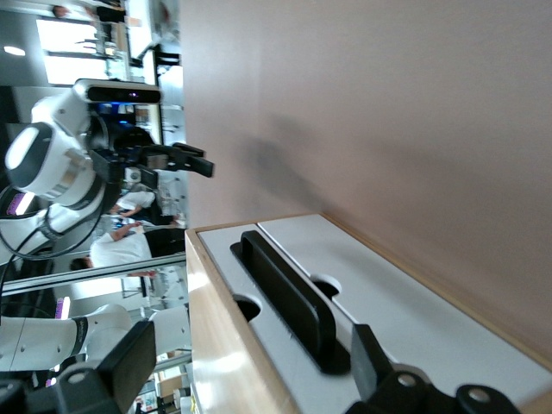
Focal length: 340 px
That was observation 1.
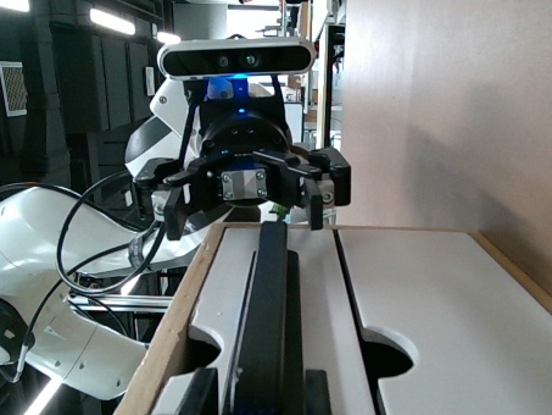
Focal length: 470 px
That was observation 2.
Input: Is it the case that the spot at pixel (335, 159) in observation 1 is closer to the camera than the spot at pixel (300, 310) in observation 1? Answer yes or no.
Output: no
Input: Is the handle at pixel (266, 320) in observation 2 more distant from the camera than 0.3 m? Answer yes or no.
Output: no
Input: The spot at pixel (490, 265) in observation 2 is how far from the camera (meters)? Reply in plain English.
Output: The spot at pixel (490, 265) in observation 2 appears at a camera distance of 0.281 m.
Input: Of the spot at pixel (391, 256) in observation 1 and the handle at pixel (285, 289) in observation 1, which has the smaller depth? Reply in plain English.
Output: Comparing how far the spot at pixel (391, 256) in observation 1 and the handle at pixel (285, 289) in observation 1 are from the camera, the nearer is the handle at pixel (285, 289) in observation 1.
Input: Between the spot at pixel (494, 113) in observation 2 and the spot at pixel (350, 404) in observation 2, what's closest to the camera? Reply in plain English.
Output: Measured from the camera, the closer of the spot at pixel (494, 113) in observation 2 and the spot at pixel (350, 404) in observation 2 is the spot at pixel (350, 404) in observation 2.
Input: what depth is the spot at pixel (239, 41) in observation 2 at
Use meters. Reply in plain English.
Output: The z-distance from the camera to the spot at pixel (239, 41) in observation 2 is 0.352 m.
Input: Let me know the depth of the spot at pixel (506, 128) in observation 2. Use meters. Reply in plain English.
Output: The distance between the lens and the spot at pixel (506, 128) in observation 2 is 0.313 m.
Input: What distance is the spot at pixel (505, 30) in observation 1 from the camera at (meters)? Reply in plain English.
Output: From where the picture was taken, the spot at pixel (505, 30) in observation 1 is about 0.244 m away.
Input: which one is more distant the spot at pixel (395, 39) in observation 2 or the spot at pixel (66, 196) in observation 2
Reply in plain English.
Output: Comparing the spot at pixel (395, 39) in observation 2 with the spot at pixel (66, 196) in observation 2, the object at greater depth is the spot at pixel (395, 39) in observation 2.
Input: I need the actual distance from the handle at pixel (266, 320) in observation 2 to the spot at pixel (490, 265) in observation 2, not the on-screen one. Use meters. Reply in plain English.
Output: The spot at pixel (490, 265) in observation 2 lies at a distance from the handle at pixel (266, 320) in observation 2 of about 0.173 m.
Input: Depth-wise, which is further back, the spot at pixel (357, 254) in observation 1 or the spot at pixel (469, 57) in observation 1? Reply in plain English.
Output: Checking the spot at pixel (357, 254) in observation 1 against the spot at pixel (469, 57) in observation 1, the farther from the camera turns out to be the spot at pixel (357, 254) in observation 1.
